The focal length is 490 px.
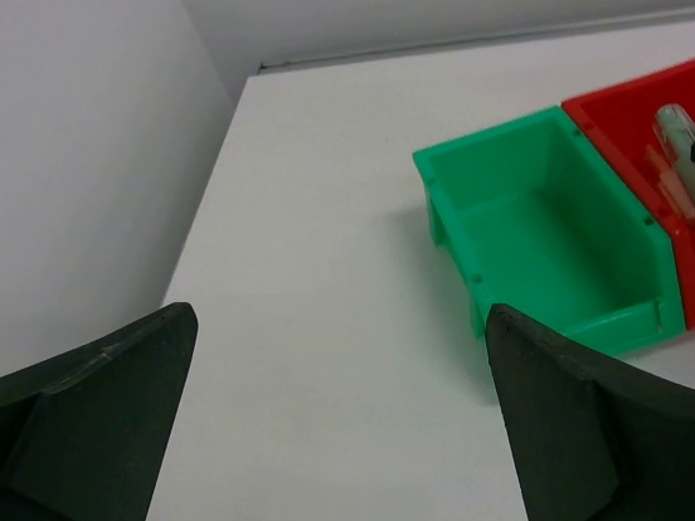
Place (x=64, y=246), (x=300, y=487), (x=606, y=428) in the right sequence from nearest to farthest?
(x=606, y=428) < (x=300, y=487) < (x=64, y=246)

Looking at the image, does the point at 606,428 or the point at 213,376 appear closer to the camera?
the point at 606,428

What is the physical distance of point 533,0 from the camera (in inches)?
22.85

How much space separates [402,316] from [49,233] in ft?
1.073

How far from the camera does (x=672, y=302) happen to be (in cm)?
29.2

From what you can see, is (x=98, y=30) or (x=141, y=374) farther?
(x=98, y=30)

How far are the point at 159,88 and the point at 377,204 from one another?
0.331m

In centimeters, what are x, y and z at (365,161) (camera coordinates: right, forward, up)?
(1.8, 49.3, 9.9)

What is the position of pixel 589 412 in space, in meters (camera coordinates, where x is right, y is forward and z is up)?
(0.042, 0.083, -0.026)

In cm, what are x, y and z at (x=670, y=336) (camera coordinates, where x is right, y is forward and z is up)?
(20.2, 30.1, -4.8)

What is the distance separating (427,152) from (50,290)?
0.356 meters

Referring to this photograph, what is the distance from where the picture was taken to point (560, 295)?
358 mm

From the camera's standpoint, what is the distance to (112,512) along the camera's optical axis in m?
0.102

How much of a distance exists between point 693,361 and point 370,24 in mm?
528

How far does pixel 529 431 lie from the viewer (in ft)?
0.367

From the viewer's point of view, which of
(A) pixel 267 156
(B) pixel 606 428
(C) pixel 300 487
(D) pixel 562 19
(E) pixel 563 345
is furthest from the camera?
(D) pixel 562 19

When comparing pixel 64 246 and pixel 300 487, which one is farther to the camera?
pixel 64 246

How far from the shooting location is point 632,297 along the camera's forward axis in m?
0.326

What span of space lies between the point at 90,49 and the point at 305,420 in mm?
423

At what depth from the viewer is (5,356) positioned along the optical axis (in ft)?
1.332

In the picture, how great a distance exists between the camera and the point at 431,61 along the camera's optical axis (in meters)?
0.564

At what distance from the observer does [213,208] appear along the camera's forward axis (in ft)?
1.673

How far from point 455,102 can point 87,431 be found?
1.616ft
